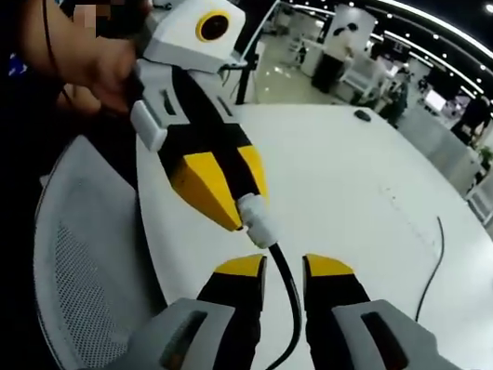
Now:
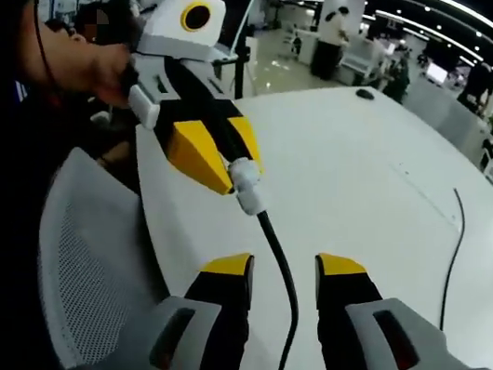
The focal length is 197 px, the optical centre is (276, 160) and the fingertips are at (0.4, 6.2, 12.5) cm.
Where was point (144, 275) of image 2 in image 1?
[138, 275]
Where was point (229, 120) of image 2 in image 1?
[239, 150]
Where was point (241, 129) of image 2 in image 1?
[250, 161]
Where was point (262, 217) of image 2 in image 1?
[273, 248]
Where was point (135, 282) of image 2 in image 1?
[129, 281]
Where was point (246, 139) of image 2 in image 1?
[254, 173]
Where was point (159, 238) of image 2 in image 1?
[155, 239]
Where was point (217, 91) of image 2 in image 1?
[226, 113]
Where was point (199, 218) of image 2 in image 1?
[194, 224]
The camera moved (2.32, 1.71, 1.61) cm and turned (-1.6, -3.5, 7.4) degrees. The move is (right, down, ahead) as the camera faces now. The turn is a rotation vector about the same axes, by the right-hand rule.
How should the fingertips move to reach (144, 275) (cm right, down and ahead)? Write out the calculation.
Same point in image 1: (138, 275)
Lens distortion: too large to triangulate
Estimated depth: about 20.2 cm
Right of the camera: about -19.3 cm
Down from the camera: about 16.9 cm
From the fingertips = (right, down, depth) - fingertips = (-19.3, 16.9, 20.2) - (0.4, 6.2, 12.5) = (-19.7, 10.7, 7.7) cm
If I closed now, would that point be between the fingertips? no
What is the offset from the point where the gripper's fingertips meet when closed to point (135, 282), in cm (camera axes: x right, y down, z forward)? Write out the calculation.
Same point in image 1: (129, 281)
Lens distortion: too large to triangulate
Estimated depth: about 18.1 cm
Right of the camera: about -19.8 cm
Down from the camera: about 17.1 cm
From the fingertips = (right, down, depth) - fingertips = (-19.8, 17.1, 18.1) - (0.4, 6.2, 12.5) = (-20.2, 10.9, 5.6) cm
If I closed now, would that point be between the fingertips? no
